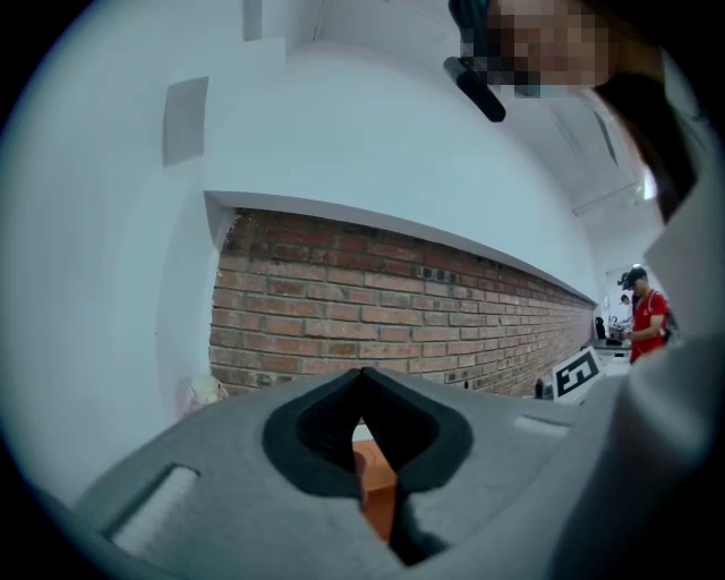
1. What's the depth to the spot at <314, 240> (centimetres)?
Around 54.2 cm.
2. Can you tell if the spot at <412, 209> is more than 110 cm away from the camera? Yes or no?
No.
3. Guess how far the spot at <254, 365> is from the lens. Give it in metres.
Around 0.442 m.
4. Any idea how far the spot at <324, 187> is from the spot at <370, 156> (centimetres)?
Around 20.4 cm.
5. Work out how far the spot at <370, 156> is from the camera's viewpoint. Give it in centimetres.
Around 46.9 cm.
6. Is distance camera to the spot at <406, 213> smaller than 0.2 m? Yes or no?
No.
